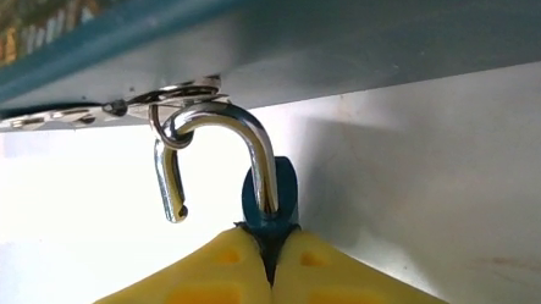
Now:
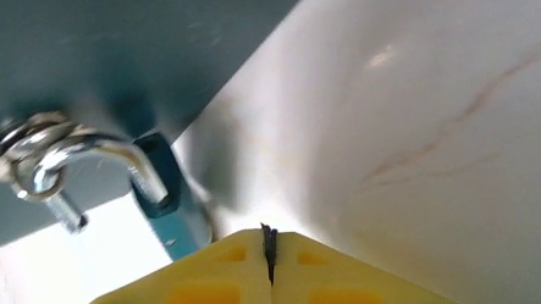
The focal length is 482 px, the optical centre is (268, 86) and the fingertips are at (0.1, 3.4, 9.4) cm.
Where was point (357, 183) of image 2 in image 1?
[468, 258]
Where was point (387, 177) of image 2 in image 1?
[508, 272]
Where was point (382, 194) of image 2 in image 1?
[492, 282]
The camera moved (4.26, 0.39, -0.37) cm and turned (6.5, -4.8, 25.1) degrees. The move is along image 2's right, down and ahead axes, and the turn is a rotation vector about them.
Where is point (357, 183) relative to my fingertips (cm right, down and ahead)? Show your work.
Same point in image 1: (468, 258)
Lens distortion: small
Without the rotation = (468, 258) rotated by (-6.5, 4.8, -25.1) degrees = (597, 209)
Shift in x = 597 − 357 = 240 px
Pixels from centre = 597 − 268 = 329 px
Depth = (focal length × move right − pixels from centre × move ahead) / shift = (482 × 4.26 − 329 × (-0.37)) / 240 = (2053.32 − (-121.73)) / 240 = 2175.05 / 240 = 9.1 cm
Right of the camera = (x − centre x) × depth / focal length = (357 − 268) × 9.1 / 482 = 1.7 cm
Down from the camera = (y − centre y) × depth / focal length = (183 − 86) × 9.1 / 482 = 1.8 cm
From the fingertips = (right, down, depth) − fingertips = (1.7, 1.8, 9.1) − (0.1, 3.4, 9.4) = (1.6, -1.6, -0.3) cm
Between the fingers? maybe
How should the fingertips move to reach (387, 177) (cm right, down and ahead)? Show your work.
Same point in image 1: (508, 272)
Lens distortion: small
Without the rotation = (508, 272) rotated by (-6.5, 4.8, -25.1) degrees = (646, 205)
Shift in x = 646 − 387 = 259 px
Pixels from centre = 646 − 268 = 378 px
Depth = (focal length × move right − pixels from centre × move ahead) / shift = (482 × 4.26 − 378 × (-0.37)) / 259 = (2053.32 − (-139.86)) / 259 = 2193.18 / 259 = 8.5 cm
Right of the camera = (x − centre x) × depth / focal length = (387 − 268) × 8.5 / 482 = 2.1 cm
Down from the camera = (y − centre y) × depth / focal length = (177 − 86) × 8.5 / 482 = 1.6 cm
From the fingertips = (right, down, depth) − fingertips = (2.1, 1.6, 8.5) − (0.1, 3.4, 9.4) = (2.0, -1.8, -0.9) cm
Between the fingers? no
